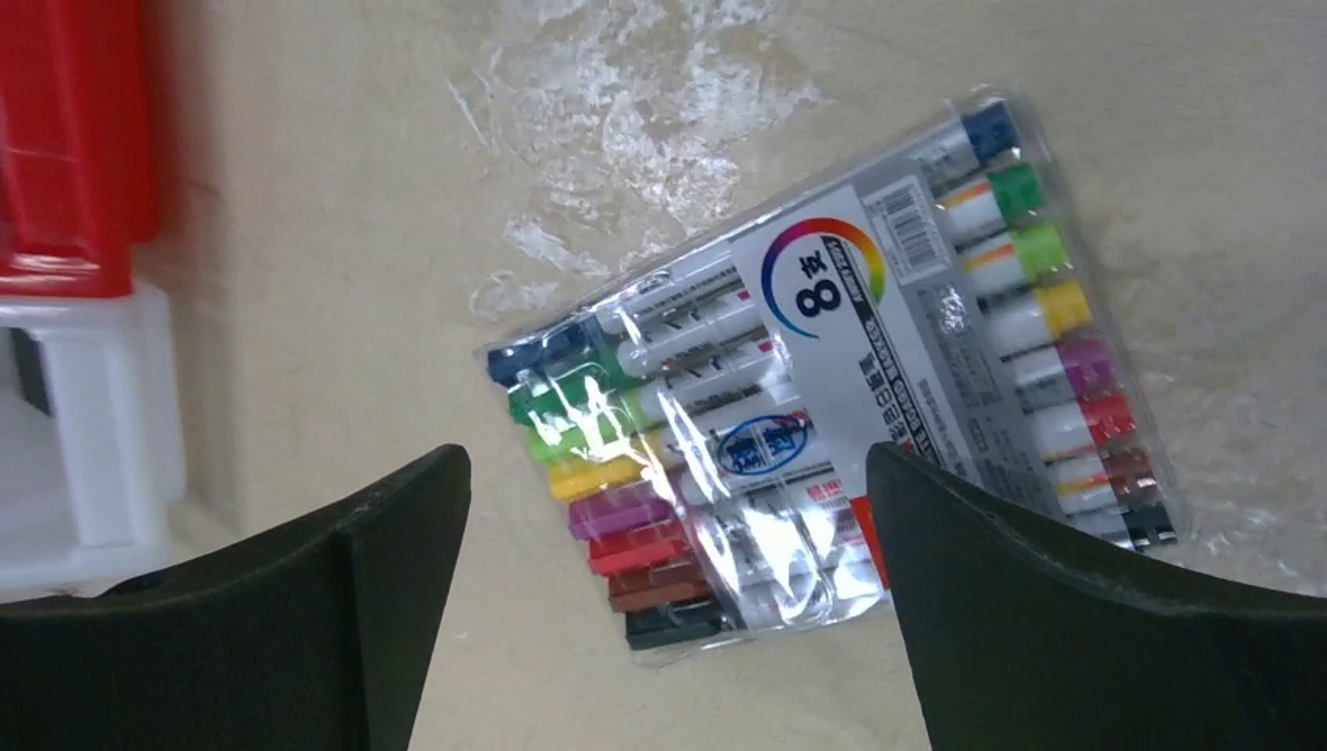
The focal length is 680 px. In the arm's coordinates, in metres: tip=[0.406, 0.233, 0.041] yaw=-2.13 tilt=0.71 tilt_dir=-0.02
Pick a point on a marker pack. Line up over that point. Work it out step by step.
Marker pack: at (881, 313)
Where the gripper would land: (705, 423)
Offset right in the image ≈ 0.040 m
Offset up in the image ≈ 0.031 m
Image right, in the arm's axes = (cos(yaw), sin(yaw)) = (cos(-2.13), sin(-2.13)) = (-0.531, -0.848)
Image up, in the arm's axes = (-sin(yaw), cos(yaw)) = (0.848, -0.531)
Move = offset right · image right + offset up · image up = 0.040 · (-0.531, -0.848) + 0.031 · (0.848, -0.531) = (0.005, -0.050) m
New position = tip + move = (0.406, 0.233) + (0.005, -0.050) = (0.411, 0.183) m
Distance to move = √(0.005² + (-0.050)²) = 0.050 m
Lined up already (within 0.02 m)? 0.050 ≥ 0.02, so no
